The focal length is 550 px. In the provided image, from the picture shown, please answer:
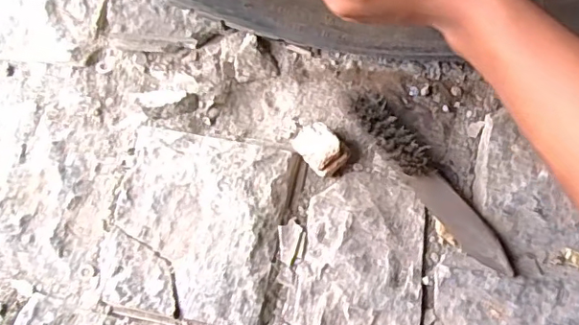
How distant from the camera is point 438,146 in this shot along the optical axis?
578 mm

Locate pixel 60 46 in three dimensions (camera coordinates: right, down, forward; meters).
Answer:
(-0.249, -0.127, 0.618)

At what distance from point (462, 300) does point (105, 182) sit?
374 mm

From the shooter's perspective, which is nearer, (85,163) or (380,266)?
(380,266)

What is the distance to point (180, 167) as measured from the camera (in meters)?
0.565

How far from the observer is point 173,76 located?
62.0 cm

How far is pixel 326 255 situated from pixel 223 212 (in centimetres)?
10.8

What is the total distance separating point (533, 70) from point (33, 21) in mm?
547

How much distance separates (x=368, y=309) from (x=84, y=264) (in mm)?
281

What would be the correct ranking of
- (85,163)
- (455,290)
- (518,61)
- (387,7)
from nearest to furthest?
1. (518,61)
2. (387,7)
3. (455,290)
4. (85,163)

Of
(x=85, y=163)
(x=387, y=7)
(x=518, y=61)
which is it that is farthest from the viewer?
(x=85, y=163)

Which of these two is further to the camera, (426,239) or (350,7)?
(426,239)

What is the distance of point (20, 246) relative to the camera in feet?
1.846

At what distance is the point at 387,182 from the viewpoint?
0.563 metres

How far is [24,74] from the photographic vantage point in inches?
24.68

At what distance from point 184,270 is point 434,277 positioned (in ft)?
0.795

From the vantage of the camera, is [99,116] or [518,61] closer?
[518,61]

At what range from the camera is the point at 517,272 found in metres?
0.523

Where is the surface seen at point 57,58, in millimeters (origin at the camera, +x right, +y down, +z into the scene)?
(-253, -115, 619)

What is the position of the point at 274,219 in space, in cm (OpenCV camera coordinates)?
(-1.4, 5.5, 54.1)

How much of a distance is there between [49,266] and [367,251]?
312 millimetres

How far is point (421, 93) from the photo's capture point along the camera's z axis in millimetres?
591

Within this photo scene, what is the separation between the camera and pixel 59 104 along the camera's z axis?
60.8 cm
